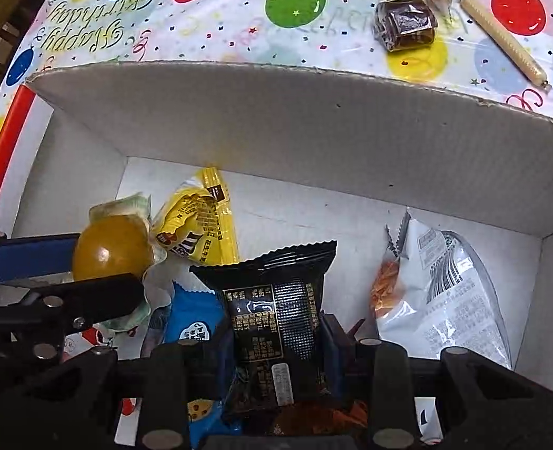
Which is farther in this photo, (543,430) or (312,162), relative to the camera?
(312,162)

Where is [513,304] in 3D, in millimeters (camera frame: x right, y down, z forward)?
(128, 42, 182)

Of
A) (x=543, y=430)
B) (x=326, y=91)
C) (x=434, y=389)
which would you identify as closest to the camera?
(x=543, y=430)

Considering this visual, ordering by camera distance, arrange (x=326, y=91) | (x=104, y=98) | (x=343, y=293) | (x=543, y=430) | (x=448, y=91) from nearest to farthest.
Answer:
(x=543, y=430) → (x=448, y=91) → (x=326, y=91) → (x=104, y=98) → (x=343, y=293)

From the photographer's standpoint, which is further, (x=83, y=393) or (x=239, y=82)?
(x=239, y=82)

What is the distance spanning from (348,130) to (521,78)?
5.95 inches

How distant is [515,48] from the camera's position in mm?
201

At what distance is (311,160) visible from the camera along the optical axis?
188 mm

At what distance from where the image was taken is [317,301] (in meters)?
0.13

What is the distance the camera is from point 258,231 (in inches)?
8.92

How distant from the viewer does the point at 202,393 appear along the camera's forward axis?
0.09 meters

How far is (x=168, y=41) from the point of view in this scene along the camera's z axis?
0.28m

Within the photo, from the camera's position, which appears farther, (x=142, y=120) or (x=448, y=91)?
(x=142, y=120)

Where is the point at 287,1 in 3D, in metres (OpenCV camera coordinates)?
(0.008, -0.165, 0.259)

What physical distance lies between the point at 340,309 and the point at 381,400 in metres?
0.14

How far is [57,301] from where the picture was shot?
0.12m

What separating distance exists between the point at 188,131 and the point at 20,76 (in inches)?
11.16

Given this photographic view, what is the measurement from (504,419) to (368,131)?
0.11 metres

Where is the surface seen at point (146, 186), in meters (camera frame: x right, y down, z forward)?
(-0.087, -0.026, 0.254)

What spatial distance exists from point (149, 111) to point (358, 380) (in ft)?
0.50

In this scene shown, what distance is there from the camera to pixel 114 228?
161 mm

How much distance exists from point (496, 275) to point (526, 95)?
116mm

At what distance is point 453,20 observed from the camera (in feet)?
0.73
